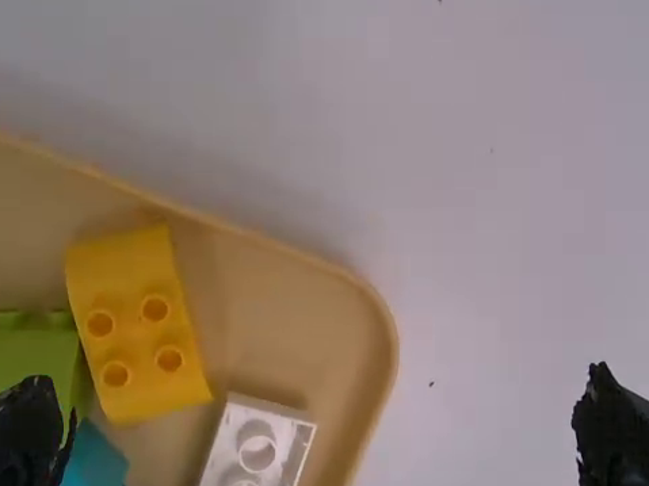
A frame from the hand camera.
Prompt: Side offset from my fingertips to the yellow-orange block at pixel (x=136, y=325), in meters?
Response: left by 0.054 meters

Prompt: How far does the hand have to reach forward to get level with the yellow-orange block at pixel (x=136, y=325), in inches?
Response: roughly 2.3 inches

